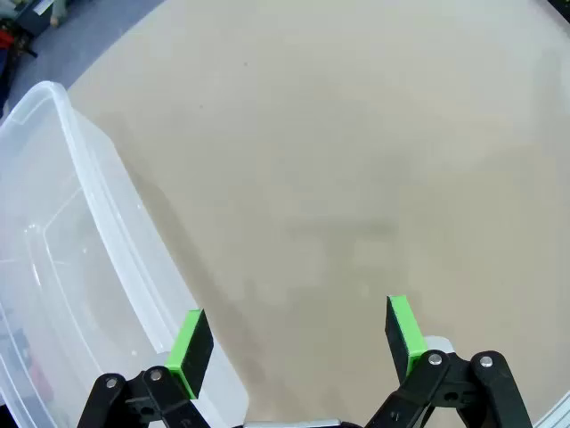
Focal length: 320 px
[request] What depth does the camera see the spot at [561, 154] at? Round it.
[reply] I'd say 8 inches.
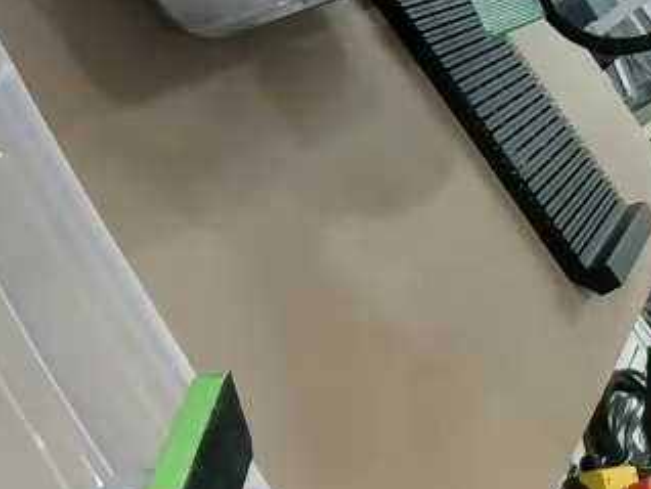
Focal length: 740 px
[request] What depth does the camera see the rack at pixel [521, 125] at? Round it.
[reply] I'd say 31 inches.
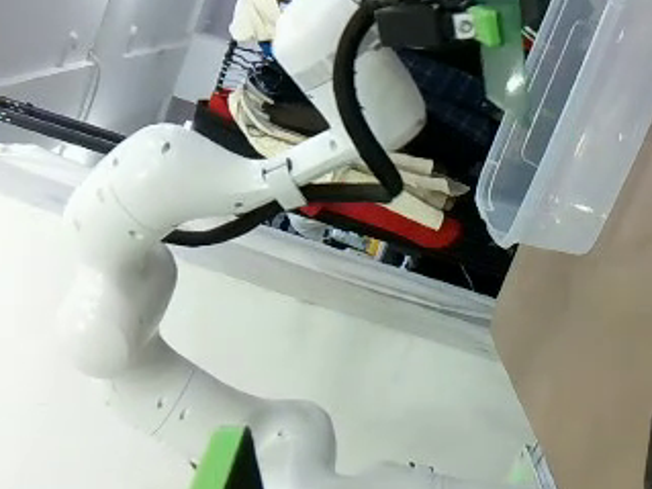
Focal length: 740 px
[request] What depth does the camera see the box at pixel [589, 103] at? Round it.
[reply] I'd say 26 inches.
